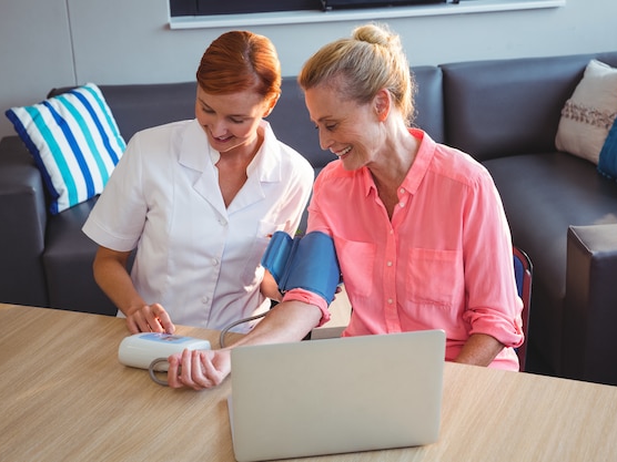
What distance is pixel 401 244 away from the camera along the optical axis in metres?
1.73

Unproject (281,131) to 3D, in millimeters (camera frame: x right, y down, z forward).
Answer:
(-99, -365, 3304)

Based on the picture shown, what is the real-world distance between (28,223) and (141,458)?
67.5 inches

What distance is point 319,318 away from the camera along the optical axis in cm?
161

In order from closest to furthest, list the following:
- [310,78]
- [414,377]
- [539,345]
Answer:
[414,377]
[310,78]
[539,345]

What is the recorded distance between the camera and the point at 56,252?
2.78m

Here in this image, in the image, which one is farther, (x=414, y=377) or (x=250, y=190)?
(x=250, y=190)

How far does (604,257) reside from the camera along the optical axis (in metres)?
2.14

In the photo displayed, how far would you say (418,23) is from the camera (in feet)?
12.0

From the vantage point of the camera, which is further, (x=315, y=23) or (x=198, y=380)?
(x=315, y=23)

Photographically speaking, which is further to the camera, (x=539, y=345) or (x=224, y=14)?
(x=224, y=14)

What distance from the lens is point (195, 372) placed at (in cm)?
136

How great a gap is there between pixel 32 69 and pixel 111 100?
20.5 inches

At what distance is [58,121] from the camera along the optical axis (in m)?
3.03

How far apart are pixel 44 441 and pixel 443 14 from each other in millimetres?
2802

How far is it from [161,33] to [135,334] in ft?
7.55

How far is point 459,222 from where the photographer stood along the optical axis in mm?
1675

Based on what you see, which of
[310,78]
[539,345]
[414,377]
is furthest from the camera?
[539,345]

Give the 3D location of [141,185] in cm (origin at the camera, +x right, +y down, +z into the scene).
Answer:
(-34, -9, 187)

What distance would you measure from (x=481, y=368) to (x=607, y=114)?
1994 mm

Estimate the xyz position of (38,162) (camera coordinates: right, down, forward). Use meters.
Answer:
(-0.87, -0.22, 2.93)

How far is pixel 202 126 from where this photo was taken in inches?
73.9

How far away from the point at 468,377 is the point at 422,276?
376mm
